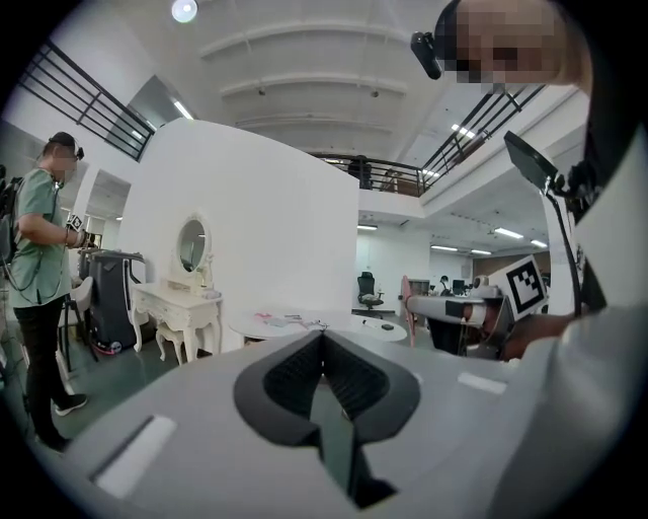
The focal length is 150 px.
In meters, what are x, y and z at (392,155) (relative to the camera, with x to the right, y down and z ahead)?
(2.584, -3.839, 4.763)

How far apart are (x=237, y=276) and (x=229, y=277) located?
0.306 feet

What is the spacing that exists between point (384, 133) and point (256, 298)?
6.236 metres

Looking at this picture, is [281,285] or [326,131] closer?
[281,285]

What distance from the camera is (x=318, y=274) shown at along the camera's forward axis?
135.3cm

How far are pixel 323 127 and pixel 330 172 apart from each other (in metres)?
4.700

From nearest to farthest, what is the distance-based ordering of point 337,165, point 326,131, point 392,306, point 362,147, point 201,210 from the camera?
point 201,210
point 337,165
point 392,306
point 326,131
point 362,147

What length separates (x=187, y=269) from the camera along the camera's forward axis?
4.485 ft

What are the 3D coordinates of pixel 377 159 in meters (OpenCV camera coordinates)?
(1.242, -2.266, 3.027)

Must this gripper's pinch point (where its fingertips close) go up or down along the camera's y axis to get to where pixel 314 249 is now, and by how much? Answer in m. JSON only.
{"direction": "up", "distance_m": 0.134}

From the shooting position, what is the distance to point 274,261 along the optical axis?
136.2 centimetres

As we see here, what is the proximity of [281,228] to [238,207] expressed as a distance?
0.541m

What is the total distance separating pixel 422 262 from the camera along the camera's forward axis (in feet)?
13.793

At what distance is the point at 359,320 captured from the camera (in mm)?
1112

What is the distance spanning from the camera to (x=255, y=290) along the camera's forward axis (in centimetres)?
134.2

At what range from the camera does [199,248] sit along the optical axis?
1.378 m

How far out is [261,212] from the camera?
1401 millimetres

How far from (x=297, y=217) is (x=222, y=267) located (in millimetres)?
894

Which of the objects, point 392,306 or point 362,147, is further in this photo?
point 362,147

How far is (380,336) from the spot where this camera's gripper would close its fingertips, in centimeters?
91.7

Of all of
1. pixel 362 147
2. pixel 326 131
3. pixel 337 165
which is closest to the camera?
pixel 337 165

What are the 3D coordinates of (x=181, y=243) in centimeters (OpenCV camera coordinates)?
(-162.4, -17.4, 139.2)

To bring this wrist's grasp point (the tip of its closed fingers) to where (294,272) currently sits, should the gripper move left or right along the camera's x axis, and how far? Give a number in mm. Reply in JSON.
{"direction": "left", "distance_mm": 264}

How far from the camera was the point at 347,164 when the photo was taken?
118.79 inches

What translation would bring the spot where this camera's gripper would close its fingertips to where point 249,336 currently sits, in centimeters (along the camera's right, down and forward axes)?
(-39.7, 35.8, 60.9)

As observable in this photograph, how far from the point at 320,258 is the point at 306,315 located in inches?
19.89

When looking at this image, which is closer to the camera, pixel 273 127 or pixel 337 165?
pixel 337 165
